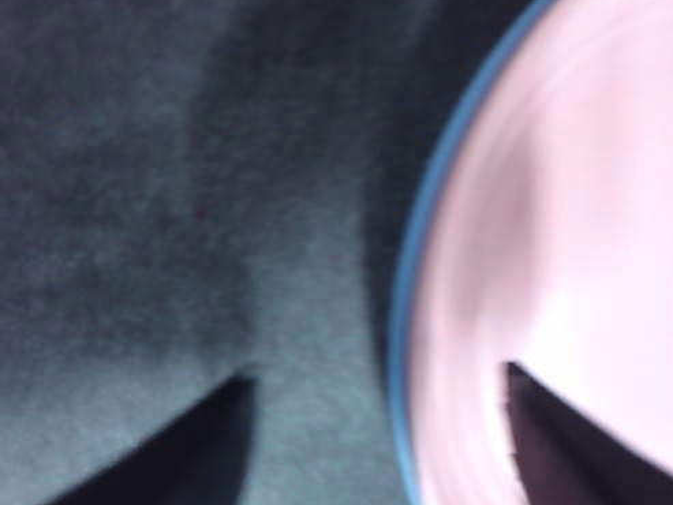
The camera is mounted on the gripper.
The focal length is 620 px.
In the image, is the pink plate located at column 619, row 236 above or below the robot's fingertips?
Above

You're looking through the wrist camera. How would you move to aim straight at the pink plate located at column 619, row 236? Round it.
Right 6 centimetres, then up 1 centimetre

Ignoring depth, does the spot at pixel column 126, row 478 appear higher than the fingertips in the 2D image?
No

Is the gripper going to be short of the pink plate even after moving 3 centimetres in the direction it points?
Yes

